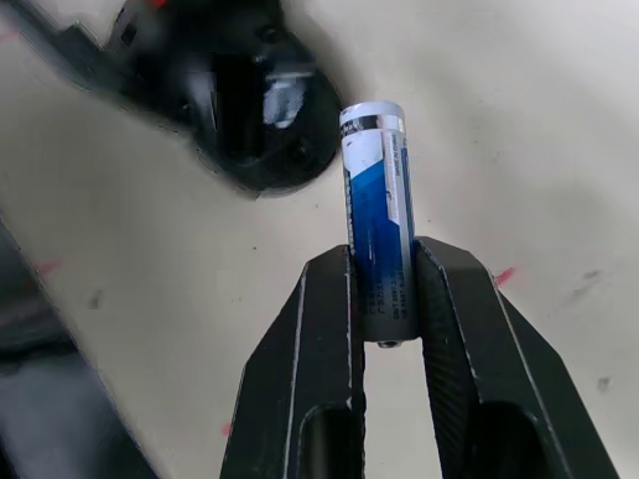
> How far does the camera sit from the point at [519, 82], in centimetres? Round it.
19 centimetres
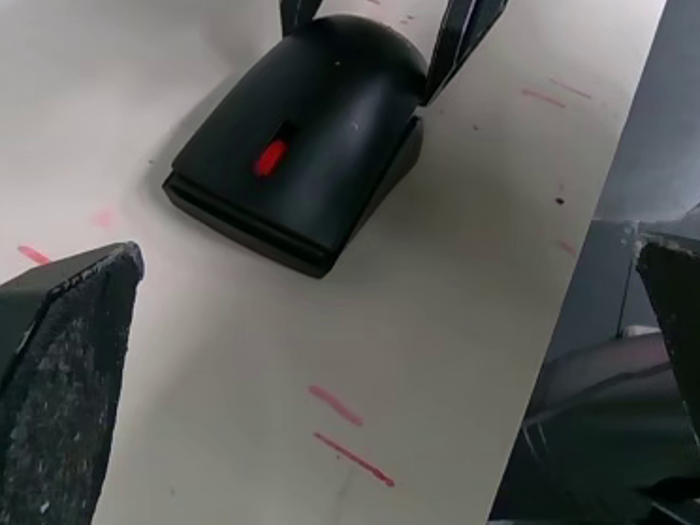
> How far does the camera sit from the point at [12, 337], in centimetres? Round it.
7 centimetres
